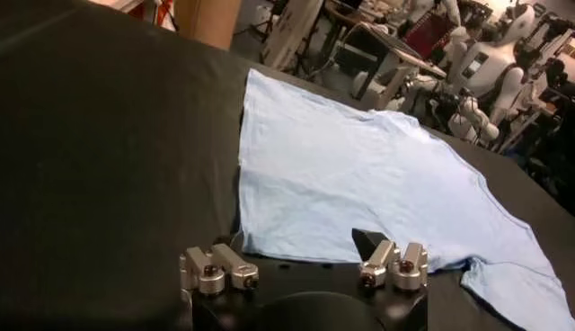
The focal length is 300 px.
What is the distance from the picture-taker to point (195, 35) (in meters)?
1.853

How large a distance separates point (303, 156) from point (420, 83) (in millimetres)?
1988

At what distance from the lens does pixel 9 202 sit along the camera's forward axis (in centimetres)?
24.6

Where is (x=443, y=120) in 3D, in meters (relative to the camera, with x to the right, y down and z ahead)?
(1.112, -0.327, 2.099)

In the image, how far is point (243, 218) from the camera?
32.5 centimetres

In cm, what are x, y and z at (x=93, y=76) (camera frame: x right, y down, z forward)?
(-27.7, -12.8, 41.6)

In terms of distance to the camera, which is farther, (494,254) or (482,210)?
(482,210)

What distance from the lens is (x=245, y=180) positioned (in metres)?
0.373

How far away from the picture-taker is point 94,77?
1.362ft

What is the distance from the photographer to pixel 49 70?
39.0 cm

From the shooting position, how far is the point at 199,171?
35.8cm

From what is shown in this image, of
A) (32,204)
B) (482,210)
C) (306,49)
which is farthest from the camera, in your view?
(306,49)

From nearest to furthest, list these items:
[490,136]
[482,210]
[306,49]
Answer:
[482,210]
[490,136]
[306,49]

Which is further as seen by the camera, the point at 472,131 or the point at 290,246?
the point at 472,131

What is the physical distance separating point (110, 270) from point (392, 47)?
1840 mm

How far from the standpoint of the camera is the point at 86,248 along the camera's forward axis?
9.56 inches

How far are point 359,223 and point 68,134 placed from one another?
0.363 metres

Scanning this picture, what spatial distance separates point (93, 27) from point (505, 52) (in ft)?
7.024

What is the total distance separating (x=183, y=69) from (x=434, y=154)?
1.867 feet

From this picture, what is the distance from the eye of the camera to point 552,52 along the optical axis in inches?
82.34

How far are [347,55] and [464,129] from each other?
91.09 inches

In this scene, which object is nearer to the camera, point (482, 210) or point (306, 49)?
point (482, 210)

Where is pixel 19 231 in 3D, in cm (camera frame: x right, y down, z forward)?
(-21.5, 5.2, 23.4)
